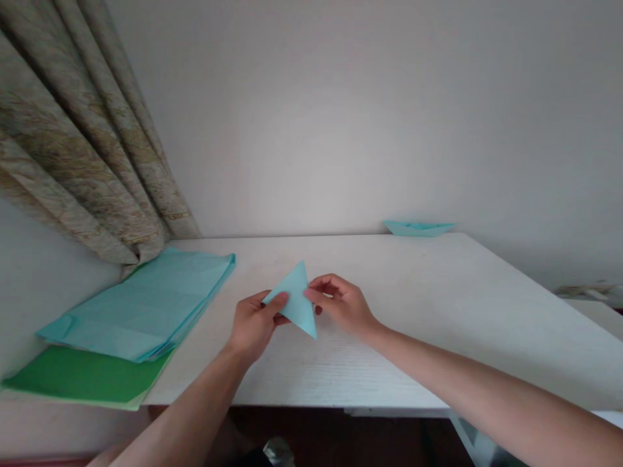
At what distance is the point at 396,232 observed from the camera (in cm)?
62.9

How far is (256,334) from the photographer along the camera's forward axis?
0.261 metres

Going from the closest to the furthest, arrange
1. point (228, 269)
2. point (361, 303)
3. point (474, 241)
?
point (361, 303) < point (228, 269) < point (474, 241)

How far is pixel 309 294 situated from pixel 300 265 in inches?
2.42

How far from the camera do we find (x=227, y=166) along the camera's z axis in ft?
2.095

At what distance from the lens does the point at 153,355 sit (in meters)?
0.296

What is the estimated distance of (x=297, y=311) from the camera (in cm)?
31.0

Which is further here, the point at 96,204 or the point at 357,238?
the point at 357,238

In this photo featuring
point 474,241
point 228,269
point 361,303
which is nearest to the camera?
point 361,303

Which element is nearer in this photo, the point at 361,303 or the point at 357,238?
the point at 361,303

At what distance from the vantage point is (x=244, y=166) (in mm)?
632

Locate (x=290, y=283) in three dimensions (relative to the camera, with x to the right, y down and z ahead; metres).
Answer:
(-0.035, 0.106, 0.328)

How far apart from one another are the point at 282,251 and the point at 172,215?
0.323m

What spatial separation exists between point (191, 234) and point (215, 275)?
0.751ft

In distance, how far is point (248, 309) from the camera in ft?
0.966

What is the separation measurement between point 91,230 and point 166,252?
22.2 centimetres

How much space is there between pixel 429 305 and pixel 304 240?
0.346 meters

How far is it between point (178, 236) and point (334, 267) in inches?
18.70

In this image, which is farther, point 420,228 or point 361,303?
point 420,228

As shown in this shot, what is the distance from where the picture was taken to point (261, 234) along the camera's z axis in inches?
27.51

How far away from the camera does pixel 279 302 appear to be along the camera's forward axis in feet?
1.007

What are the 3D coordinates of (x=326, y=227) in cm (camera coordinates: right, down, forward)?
(4.6, -2.6, 65.1)

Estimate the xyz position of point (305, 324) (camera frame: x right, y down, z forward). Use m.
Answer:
(-0.010, 0.175, 0.301)
